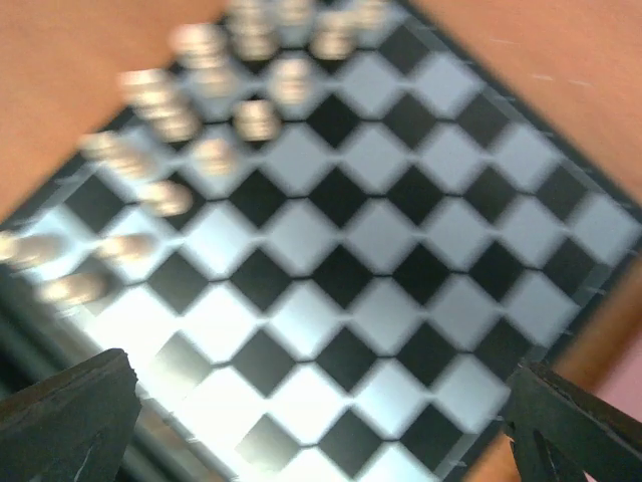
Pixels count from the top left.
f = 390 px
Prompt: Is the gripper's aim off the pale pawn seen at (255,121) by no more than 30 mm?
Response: no

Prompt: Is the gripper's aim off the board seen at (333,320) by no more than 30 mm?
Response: no

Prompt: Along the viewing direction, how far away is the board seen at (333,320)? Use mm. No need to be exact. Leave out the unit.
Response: 217

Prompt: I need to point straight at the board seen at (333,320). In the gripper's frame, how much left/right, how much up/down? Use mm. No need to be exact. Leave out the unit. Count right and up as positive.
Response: (4, -62)

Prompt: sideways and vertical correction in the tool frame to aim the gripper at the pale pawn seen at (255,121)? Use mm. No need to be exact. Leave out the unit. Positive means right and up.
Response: (-38, 39)

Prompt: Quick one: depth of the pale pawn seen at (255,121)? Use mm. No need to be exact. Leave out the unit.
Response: 203

